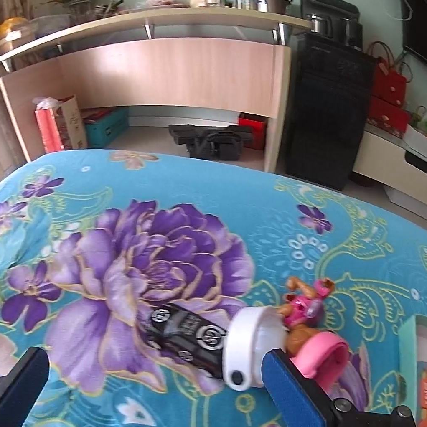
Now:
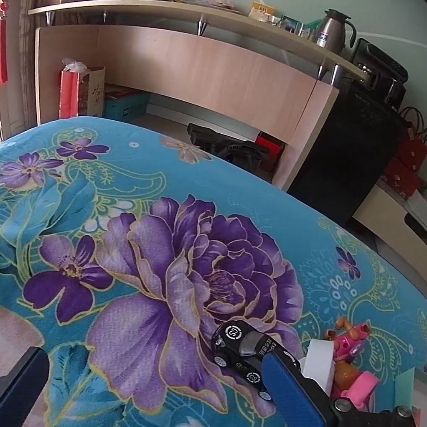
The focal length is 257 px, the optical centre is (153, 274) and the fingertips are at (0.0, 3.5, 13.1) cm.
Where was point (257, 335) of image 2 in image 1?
[183, 314]
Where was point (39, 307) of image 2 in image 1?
[12, 324]
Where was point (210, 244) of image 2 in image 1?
[149, 239]
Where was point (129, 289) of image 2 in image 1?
[75, 296]
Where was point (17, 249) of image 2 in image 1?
out of view
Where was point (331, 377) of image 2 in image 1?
[283, 346]
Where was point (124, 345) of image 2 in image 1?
[72, 341]
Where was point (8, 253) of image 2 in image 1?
out of view
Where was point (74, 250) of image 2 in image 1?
[33, 274]
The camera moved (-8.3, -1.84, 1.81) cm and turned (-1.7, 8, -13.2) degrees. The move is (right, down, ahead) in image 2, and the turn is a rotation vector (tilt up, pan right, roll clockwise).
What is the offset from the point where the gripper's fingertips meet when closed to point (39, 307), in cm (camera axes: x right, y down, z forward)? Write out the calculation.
Match in image 1: (12, 324)
Lens distortion: too large to triangulate
Estimated depth ≈ 17.0 cm
Right of the camera ≈ -8.2 cm
Down from the camera ≈ 2.4 cm
Offset = (right, down, depth) − fingertips = (-8.2, 2.4, 17.0) − (0.0, 3.5, 13.1) = (-8.2, -1.1, 3.9) cm
Between the fingers? no
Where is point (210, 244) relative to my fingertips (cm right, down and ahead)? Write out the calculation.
Match in image 1: (149, 239)
Lens distortion: small
Without the rotation = (149, 239) rotated by (1.7, -8, 13.2) degrees = (122, 227)
Parallax in x = 122 − 210 = -88 px
Pixels from centre = 122 − 153 = -31 px
Depth = (focal length × move right − pixels from centre × move ahead) ÷ parallax = (257 × (-8.3) − (-31) × 1.81) ÷ (-88) = (-2133.1 − (-56.11)) ÷ (-88) = -2076.99 ÷ (-88) = 23.6 cm
Right of the camera = (x − centre x) × depth ÷ focal length = (210 − 153) × 23.6 ÷ 257 = 5.2 cm
Down from the camera = (y − centre y) × depth ÷ focal length = (244 − 274) × 23.6 ÷ 257 = -2.8 cm
Offset = (right, down, depth) − fingertips = (5.2, -2.8, 23.6) − (0.0, 3.5, 13.1) = (5.2, -6.3, 10.5) cm
Between the fingers? no
